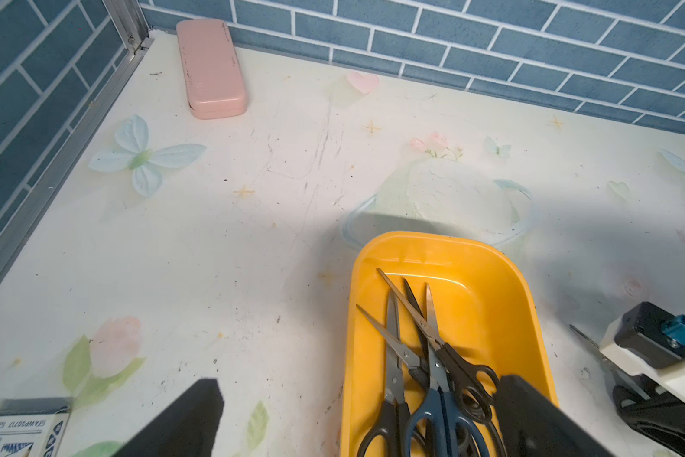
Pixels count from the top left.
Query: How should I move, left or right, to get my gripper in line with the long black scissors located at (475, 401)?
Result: right
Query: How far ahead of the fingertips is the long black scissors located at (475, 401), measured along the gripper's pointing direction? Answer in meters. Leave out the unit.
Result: 0.095
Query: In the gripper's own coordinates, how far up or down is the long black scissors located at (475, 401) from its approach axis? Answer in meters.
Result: 0.164 down
